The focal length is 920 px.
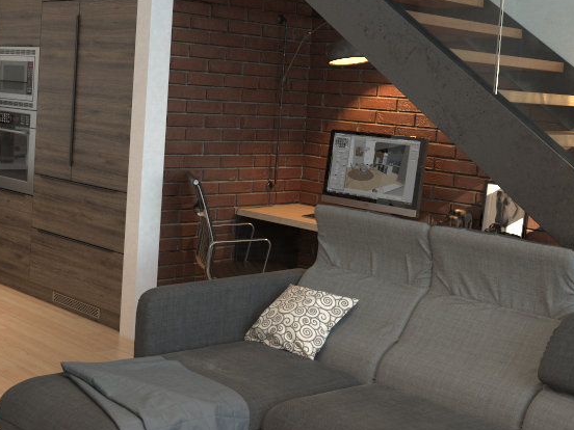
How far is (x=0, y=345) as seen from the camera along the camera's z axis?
5059 millimetres

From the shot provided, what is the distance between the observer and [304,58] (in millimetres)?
6114

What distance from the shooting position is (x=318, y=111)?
6.13 meters

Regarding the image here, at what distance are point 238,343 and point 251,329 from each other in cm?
12

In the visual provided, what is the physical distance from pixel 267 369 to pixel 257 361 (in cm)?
9

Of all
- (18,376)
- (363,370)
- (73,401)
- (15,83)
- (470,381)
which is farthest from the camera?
(15,83)

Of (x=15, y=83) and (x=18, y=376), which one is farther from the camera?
(x=15, y=83)

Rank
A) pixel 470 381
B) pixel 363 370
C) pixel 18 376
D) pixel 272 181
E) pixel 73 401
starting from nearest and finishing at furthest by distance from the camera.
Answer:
pixel 73 401 → pixel 470 381 → pixel 363 370 → pixel 18 376 → pixel 272 181

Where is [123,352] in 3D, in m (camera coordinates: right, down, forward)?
(-0.91, 0.77, 5.13)

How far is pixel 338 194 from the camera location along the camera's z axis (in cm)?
580

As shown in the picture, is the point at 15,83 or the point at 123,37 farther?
the point at 15,83

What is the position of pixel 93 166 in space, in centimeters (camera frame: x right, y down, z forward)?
(-119, -30, 560)

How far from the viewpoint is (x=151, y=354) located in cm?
380

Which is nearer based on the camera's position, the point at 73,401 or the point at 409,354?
the point at 73,401

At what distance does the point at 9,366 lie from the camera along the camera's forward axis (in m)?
4.72

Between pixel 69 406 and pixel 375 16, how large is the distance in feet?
7.42

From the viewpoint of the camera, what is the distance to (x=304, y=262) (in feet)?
20.6

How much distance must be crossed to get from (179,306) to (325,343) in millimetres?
649

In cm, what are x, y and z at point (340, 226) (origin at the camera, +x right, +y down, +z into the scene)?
(24, 5, 429)

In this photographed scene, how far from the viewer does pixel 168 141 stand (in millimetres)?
5383

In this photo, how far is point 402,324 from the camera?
393 cm

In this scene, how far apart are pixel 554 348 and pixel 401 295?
79cm

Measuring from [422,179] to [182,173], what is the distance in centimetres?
140
